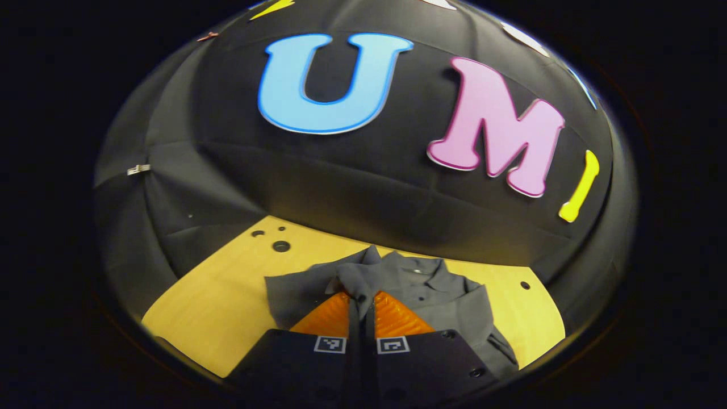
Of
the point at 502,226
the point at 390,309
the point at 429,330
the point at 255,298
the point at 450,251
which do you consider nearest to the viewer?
the point at 429,330

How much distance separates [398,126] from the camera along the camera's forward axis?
1.032 ft

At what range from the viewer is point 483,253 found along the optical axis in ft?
1.548

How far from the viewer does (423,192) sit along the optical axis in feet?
1.290

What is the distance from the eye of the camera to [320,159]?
38.4cm

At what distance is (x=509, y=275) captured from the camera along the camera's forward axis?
457 mm

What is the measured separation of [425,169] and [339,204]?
229 mm

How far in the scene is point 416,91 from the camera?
267mm

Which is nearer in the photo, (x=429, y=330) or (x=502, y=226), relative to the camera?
(x=429, y=330)

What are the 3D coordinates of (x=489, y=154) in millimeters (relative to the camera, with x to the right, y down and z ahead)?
(269, -133, 302)

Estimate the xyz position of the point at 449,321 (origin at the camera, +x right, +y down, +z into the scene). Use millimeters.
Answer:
(186, 274, 288)

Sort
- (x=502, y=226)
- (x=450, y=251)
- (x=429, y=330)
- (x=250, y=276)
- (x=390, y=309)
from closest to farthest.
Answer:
(x=429, y=330), (x=390, y=309), (x=250, y=276), (x=502, y=226), (x=450, y=251)

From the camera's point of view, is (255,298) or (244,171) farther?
(244,171)

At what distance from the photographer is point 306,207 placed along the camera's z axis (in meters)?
0.490

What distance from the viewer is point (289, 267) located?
1.310 ft

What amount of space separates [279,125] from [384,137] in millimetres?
234

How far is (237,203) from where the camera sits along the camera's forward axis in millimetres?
518

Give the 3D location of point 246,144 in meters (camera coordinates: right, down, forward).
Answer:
(-0.304, -0.194, 0.377)

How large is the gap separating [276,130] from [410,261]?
1.669ft

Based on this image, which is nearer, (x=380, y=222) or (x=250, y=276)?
(x=250, y=276)

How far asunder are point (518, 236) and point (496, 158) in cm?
29.2

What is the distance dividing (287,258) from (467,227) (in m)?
0.488

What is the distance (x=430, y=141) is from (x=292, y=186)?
35.3cm
